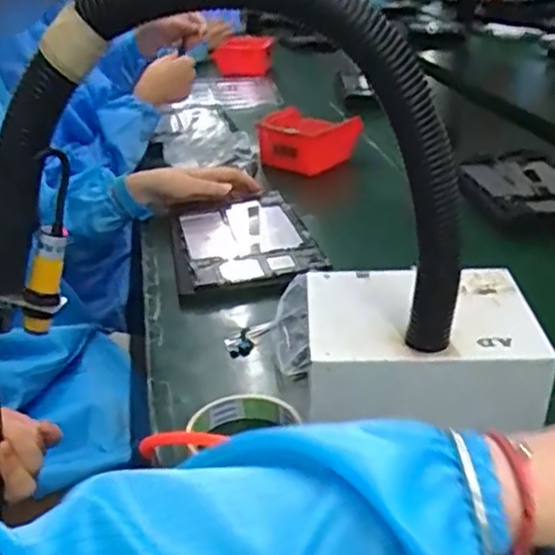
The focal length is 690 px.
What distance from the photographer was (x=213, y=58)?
1558 mm

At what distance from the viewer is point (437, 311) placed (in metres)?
0.42

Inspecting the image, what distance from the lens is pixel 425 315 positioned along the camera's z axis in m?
0.42

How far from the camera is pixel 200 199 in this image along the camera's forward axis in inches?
34.42

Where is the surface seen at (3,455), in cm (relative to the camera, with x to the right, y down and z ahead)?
(-18.7, 12.1, 46.0)

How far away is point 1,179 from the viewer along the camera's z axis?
0.40m

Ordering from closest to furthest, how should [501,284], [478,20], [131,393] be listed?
[501,284]
[131,393]
[478,20]

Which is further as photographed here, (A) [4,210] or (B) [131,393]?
(B) [131,393]

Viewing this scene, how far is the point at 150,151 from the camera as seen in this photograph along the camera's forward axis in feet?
3.67

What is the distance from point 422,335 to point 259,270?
349mm

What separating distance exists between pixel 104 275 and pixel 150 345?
0.52 meters

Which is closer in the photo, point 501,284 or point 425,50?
point 501,284

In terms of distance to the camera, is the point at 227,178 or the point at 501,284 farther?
the point at 227,178

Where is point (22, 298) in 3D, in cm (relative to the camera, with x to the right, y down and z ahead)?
(-15.8, 1.4, 42.5)

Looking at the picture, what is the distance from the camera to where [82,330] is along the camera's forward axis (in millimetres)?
904

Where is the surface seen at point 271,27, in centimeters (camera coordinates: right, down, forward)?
(-1.4, -59.8, 171.6)

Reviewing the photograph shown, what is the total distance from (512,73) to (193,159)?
1103 mm

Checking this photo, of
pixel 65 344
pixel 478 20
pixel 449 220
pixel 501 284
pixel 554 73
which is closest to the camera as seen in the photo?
pixel 449 220

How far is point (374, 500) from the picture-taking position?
0.860 feet

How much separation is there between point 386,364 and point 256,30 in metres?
1.39

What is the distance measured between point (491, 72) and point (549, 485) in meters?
1.73

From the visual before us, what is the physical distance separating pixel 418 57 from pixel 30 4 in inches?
50.35

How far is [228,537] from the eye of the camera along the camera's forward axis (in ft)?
0.87
